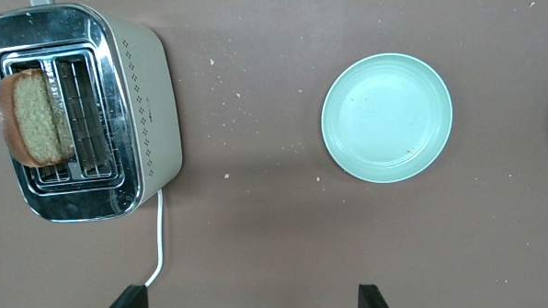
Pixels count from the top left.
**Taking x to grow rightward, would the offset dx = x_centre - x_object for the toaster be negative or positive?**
positive

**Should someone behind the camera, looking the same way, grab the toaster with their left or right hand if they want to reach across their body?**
right

